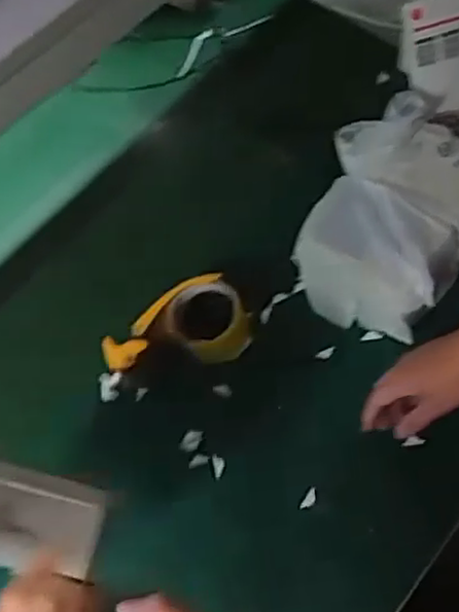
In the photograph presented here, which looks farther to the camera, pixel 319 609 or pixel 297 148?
pixel 297 148

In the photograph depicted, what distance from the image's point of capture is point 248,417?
2.978ft

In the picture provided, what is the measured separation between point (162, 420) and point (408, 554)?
363mm

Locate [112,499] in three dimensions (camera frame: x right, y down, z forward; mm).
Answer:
(-142, 239, 883)

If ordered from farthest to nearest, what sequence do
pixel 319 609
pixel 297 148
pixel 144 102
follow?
1. pixel 144 102
2. pixel 297 148
3. pixel 319 609

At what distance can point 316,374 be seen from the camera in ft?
2.99

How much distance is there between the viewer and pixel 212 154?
998 millimetres

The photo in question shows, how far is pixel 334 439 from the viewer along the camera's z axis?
3.017 ft

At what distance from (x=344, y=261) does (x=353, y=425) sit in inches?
9.82

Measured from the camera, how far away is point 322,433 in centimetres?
91.9

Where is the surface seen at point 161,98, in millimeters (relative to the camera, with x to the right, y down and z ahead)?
(-106, -329, 1104)

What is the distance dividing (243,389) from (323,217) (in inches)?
10.17

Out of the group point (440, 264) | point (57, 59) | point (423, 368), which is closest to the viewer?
point (57, 59)

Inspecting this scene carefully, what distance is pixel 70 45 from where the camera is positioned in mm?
538

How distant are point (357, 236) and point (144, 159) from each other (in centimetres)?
36.9

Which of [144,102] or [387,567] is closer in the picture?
[387,567]

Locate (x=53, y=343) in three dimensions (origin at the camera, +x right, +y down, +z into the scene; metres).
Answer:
(-0.223, 0.047, 0.917)

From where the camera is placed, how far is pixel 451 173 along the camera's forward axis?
0.79m

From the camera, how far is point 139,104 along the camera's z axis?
109.8cm

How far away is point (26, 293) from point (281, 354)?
1.118 feet

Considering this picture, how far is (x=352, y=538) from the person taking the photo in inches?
35.36

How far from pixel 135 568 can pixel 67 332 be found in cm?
30.5
